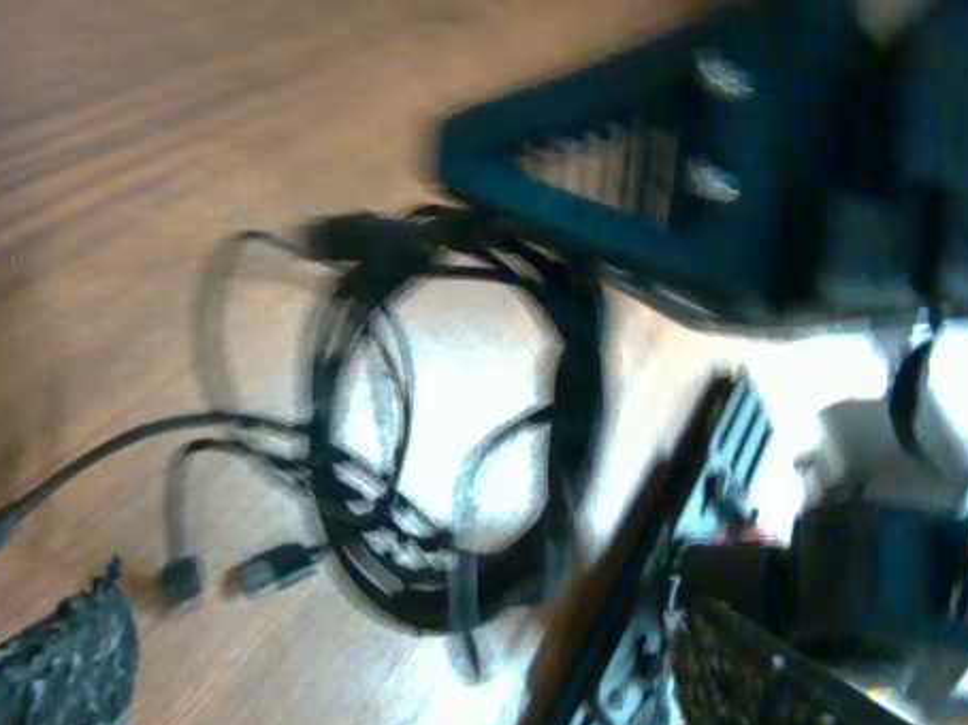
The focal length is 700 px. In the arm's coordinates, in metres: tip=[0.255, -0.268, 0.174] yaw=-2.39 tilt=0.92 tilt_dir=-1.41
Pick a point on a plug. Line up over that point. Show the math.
Plug: pixel (282, 566)
Spot straight below the gripper: (97, 594)
Gap right in the image: about 0.072 m
Gap up in the image: about 0.011 m
Image right, in the arm's axes = (cos(yaw), sin(yaw)) = (cos(-2.39), sin(-2.39)) = (-0.731, -0.683)
Image up, in the arm's axes = (-sin(yaw), cos(yaw)) = (0.683, -0.731)
Move = gap right * image right + gap up * image up = 0.072 * (-0.731, -0.683) + 0.011 * (0.683, -0.731) = (-0.045, -0.057) m
Goal = tip + move = (0.255, -0.268) + (-0.045, -0.057) = (0.210, -0.325) m
Length of the move = sqrt((-0.045)^2 + (-0.057)^2) = 0.073 m
Lined up already (within 0.02 m)? 0.073 >= 0.02, so no
